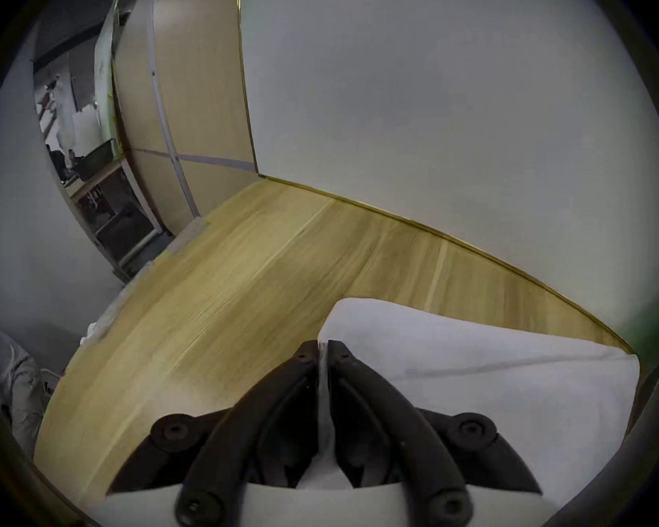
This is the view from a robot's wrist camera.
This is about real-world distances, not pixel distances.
From the spot at pixel (456, 363), how far is the spot at pixel (216, 192)?
Answer: The distance is about 49.8 centimeters.
How much further from the camera does the spot at pixel (216, 192) appear to be than the spot at pixel (293, 188)?
Answer: The spot at pixel (216, 192) is 9.3 centimeters farther back.
I'm trying to tell which is farther from the camera, the spot at pixel (216, 249) or the spot at pixel (409, 332).
Answer: The spot at pixel (216, 249) is further away.
what is distance between the spot at pixel (293, 188) and the spot at pixel (336, 101)
Answer: I'd say 15.5 centimeters.
Compute the norm of the vector from the spot at pixel (216, 249) to the spot at pixel (409, 332).
Answer: I'd say 22.1 centimeters.
I want to know how far the spot at pixel (336, 101) is from the camera.
Answer: Roughly 17.9 centimeters from the viewpoint.
In this image, is the spot at pixel (456, 363) over 7 centimeters away from the camera?
Answer: Yep.
